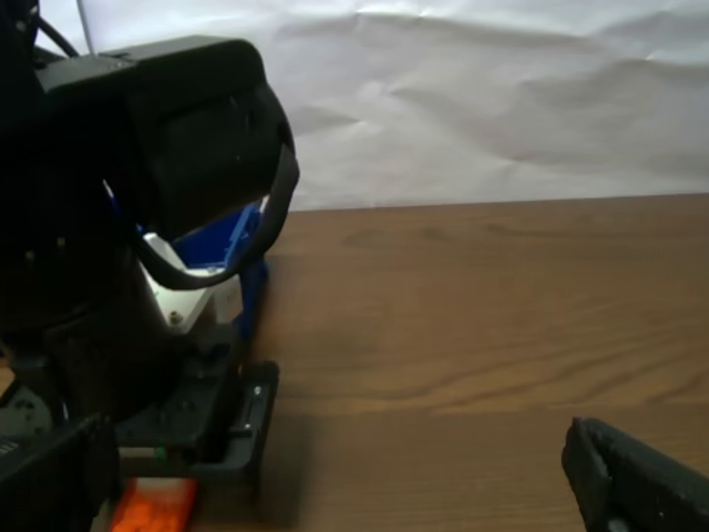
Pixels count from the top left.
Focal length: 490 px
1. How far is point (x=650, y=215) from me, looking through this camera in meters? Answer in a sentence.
The camera's distance to point (x=650, y=215) comes out to 0.559 m.
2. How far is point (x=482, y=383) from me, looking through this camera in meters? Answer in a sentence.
The camera's distance to point (x=482, y=383) comes out to 0.339 m.
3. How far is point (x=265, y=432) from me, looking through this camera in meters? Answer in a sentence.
The camera's distance to point (x=265, y=432) comes out to 0.211 m.
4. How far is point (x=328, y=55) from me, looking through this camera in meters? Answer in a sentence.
The camera's distance to point (x=328, y=55) comes out to 0.499 m.
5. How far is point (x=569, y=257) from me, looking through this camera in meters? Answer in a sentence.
The camera's distance to point (x=569, y=257) comes out to 0.484 m.
